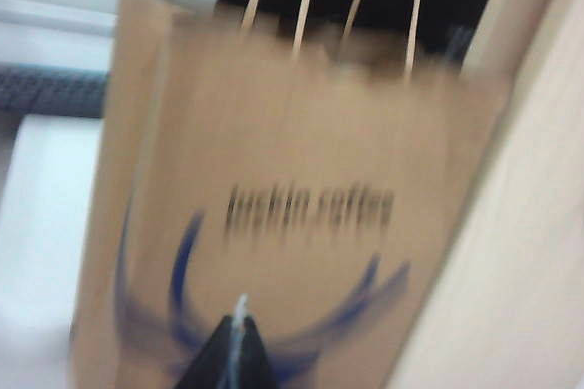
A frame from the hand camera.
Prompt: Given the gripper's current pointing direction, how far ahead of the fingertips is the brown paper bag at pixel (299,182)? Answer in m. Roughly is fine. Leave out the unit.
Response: 0.14

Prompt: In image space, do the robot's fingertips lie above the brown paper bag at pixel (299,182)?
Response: no

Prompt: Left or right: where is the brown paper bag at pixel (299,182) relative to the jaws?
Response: right

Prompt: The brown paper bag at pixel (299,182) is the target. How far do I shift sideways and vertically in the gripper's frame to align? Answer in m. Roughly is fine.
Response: right 0.02, down 0.05

